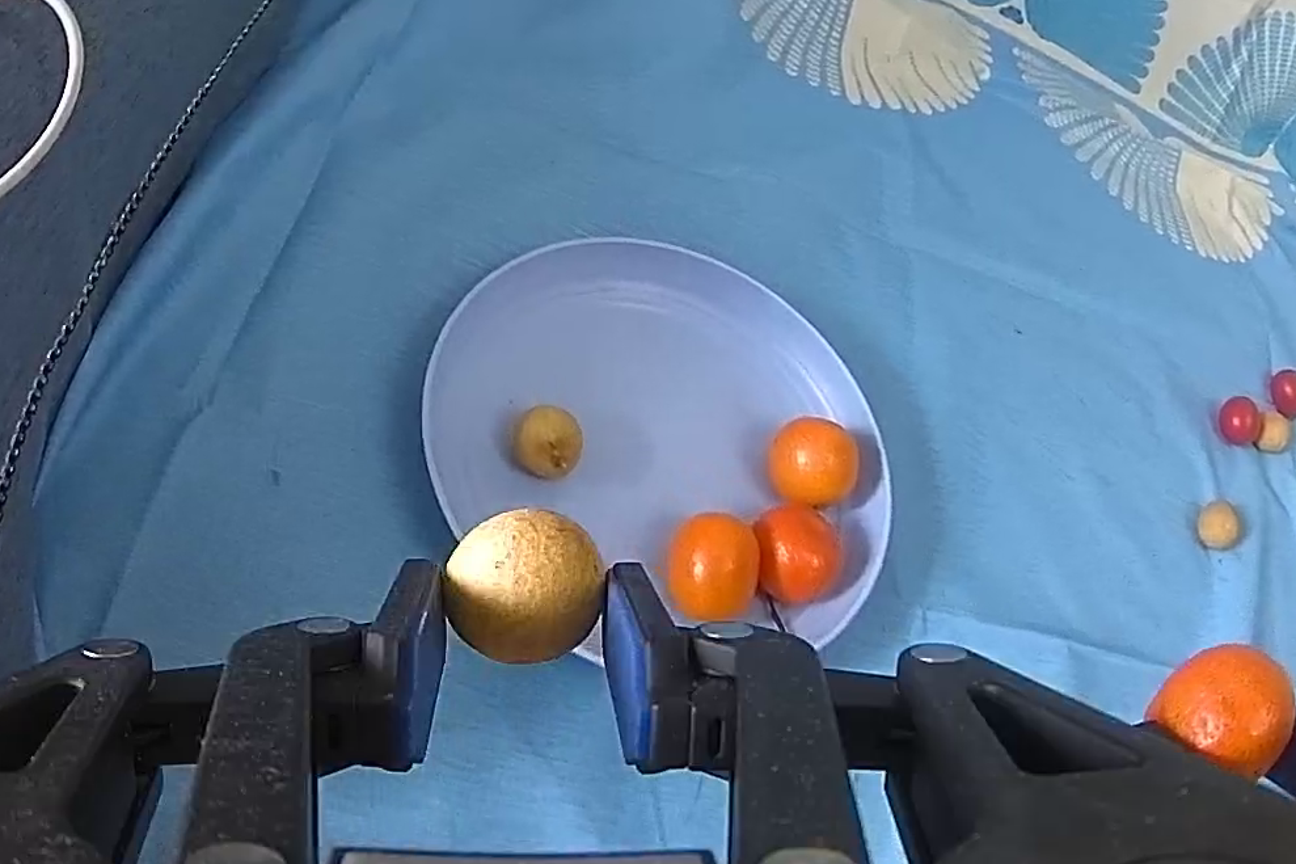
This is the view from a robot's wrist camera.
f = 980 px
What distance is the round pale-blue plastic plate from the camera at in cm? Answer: 41.1 cm
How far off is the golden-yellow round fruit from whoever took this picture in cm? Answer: 13.1 cm
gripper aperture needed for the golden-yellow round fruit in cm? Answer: 2.2 cm
